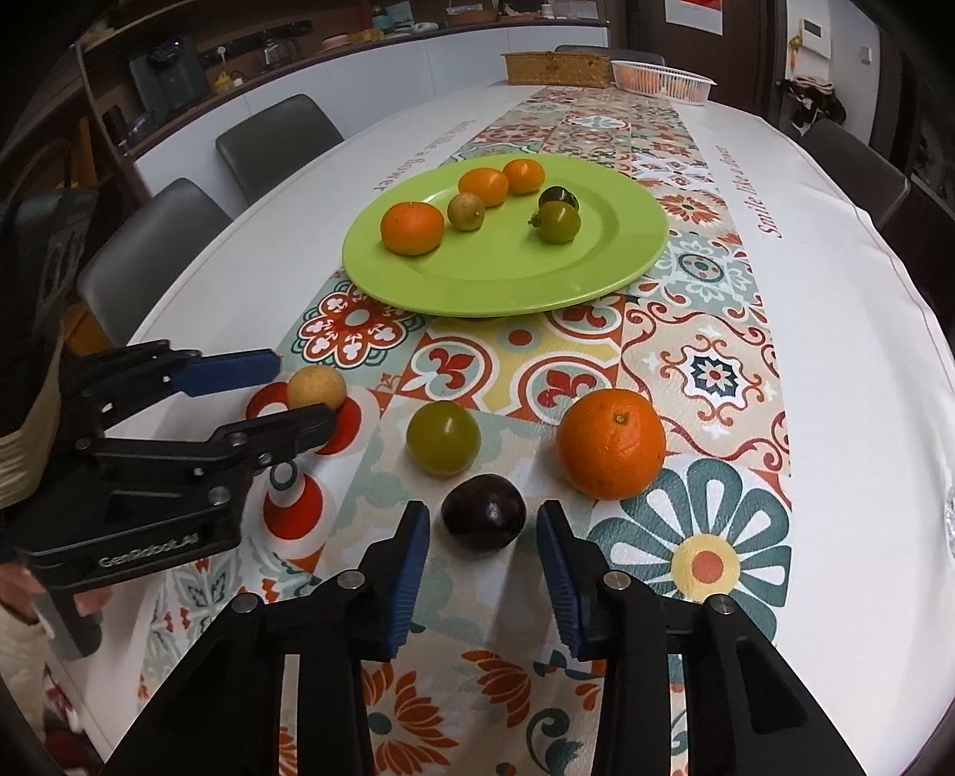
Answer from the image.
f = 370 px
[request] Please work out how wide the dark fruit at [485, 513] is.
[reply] Somewhere near 2.7 cm.
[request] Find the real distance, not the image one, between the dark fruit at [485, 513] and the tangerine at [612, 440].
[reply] Estimated: 4.7 cm.
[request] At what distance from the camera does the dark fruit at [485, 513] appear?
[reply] It's roughly 11.6 cm from the lens.
